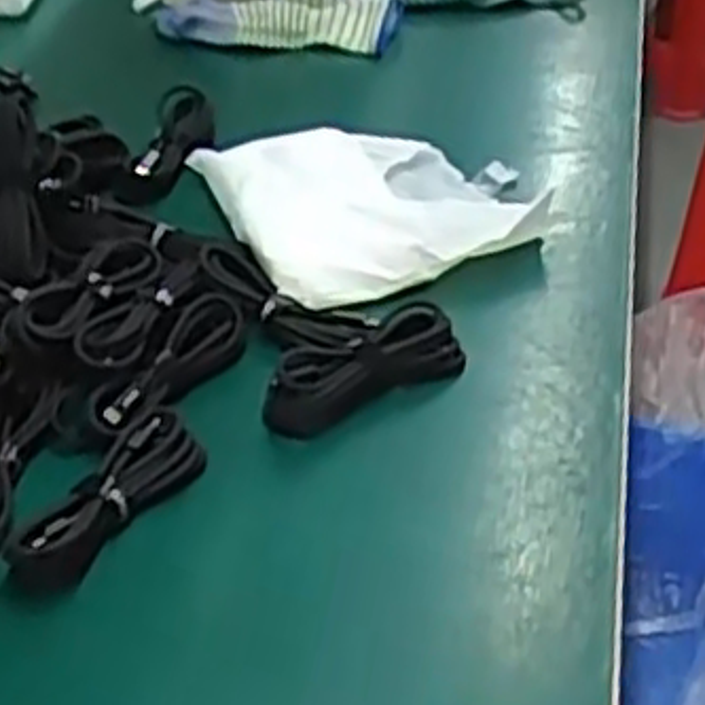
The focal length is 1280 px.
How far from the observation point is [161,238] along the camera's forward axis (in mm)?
750

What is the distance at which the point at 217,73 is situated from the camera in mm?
1019

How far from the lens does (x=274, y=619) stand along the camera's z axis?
1.761 feet

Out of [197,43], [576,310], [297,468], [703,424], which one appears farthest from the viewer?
[703,424]

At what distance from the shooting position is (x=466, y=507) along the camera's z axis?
0.587m

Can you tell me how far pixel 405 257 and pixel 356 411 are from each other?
12.9 centimetres

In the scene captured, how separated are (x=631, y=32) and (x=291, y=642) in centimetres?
76.9

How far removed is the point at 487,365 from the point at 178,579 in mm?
213

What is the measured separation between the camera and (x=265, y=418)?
62.4cm

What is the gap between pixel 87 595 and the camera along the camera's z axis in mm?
533

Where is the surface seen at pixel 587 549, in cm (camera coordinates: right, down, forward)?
(10.3, 8.6, 55.7)

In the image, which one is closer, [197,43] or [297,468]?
[297,468]

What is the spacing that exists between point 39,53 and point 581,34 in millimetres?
451

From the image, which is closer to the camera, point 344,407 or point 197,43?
point 344,407

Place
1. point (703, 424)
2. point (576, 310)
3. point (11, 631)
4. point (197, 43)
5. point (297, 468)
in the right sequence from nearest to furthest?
point (11, 631) → point (297, 468) → point (576, 310) → point (197, 43) → point (703, 424)

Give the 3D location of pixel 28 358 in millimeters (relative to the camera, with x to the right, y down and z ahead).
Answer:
(-155, 3, 617)

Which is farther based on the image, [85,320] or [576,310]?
[576,310]

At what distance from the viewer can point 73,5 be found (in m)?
1.048

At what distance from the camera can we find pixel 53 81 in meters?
1.085

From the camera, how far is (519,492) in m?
0.592

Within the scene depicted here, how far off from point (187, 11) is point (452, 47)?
21.2 centimetres

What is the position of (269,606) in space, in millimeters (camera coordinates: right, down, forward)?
(-35, 107, 540)

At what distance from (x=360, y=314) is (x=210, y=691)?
0.253 m
